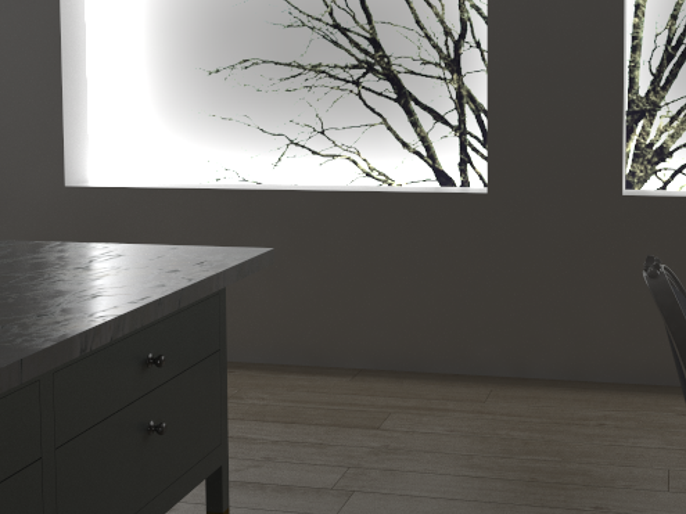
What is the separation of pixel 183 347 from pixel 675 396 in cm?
228

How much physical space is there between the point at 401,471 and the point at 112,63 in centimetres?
258

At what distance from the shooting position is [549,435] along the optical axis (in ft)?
12.8

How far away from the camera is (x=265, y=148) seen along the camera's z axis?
17.1ft

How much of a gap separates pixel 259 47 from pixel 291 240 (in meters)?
0.90

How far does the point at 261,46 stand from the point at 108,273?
2753 mm

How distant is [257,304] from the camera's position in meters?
4.88

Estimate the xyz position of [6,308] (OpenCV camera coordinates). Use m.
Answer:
(-0.60, 0.09, 2.19)

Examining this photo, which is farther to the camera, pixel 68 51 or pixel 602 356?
pixel 68 51

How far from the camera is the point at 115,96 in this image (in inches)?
211

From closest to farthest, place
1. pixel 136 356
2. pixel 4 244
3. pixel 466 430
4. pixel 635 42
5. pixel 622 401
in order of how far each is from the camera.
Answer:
pixel 136 356 < pixel 4 244 < pixel 466 430 < pixel 622 401 < pixel 635 42

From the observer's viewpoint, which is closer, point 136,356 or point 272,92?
point 136,356

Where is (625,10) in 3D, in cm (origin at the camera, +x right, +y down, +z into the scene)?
(104, -91, 447)

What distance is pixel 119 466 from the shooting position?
92.6 inches

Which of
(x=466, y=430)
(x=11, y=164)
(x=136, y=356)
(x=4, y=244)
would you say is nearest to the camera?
(x=136, y=356)

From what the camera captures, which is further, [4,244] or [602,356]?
[602,356]

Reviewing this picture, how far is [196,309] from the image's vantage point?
2.70 m

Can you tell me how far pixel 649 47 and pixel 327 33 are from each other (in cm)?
130

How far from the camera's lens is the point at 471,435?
390cm

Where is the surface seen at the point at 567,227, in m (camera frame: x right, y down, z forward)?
(0.82, -0.11, 4.52)

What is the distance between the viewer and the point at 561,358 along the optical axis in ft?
15.1

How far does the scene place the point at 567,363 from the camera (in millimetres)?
4593

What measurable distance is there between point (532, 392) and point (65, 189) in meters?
2.06
